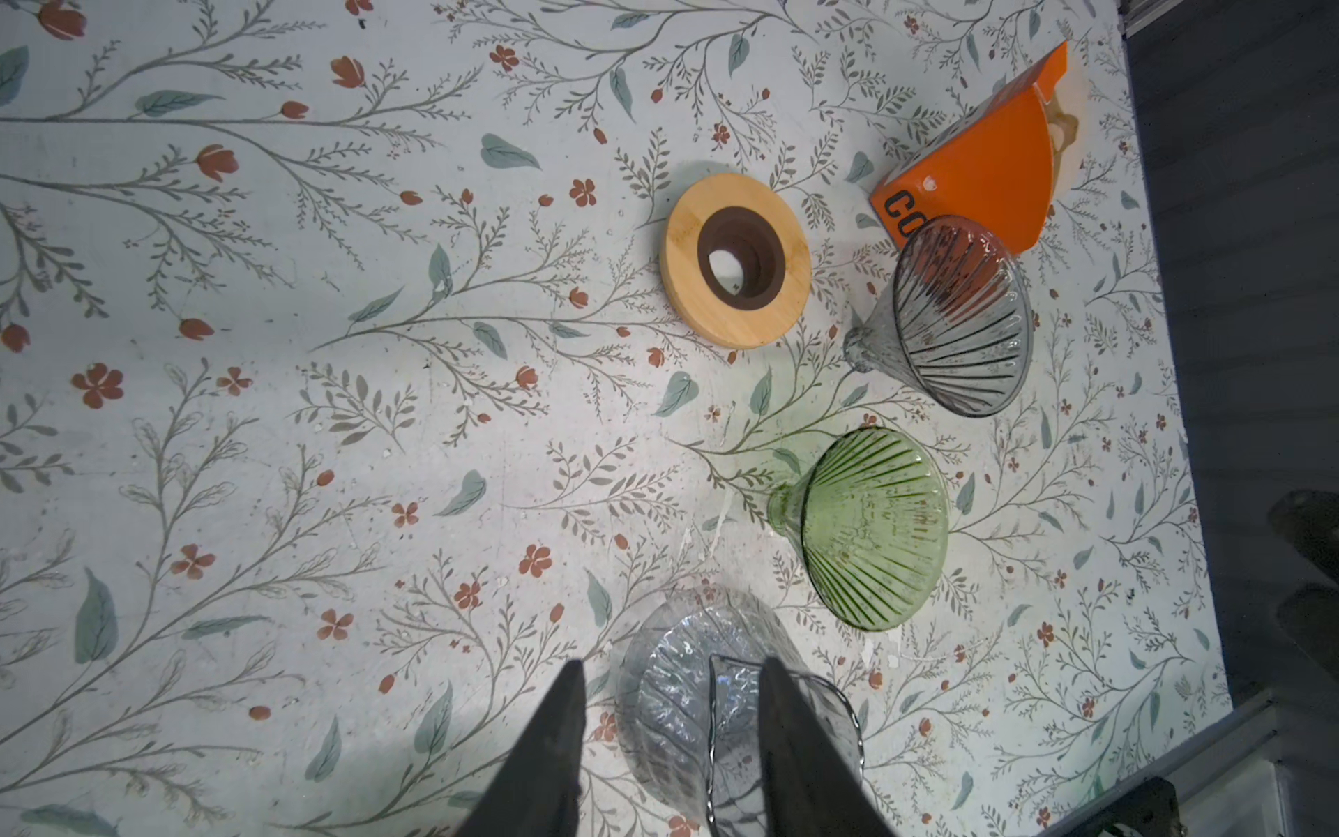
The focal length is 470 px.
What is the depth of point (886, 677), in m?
0.330
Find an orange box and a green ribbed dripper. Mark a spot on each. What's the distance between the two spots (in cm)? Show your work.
Orange box: pixel (983, 176), depth ≈ 29.7 cm
Green ribbed dripper: pixel (862, 515), depth ≈ 28.6 cm
Offset in the image plane ≈ 21.4 cm
Depth offset = 29.7 - 28.6 = 1.1 cm
Straight-line distance = √(offset in the image plane² + depth offset²) = √(21.4² + 1.1²) = 21.4 cm
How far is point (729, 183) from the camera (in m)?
0.285
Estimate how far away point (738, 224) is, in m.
0.289
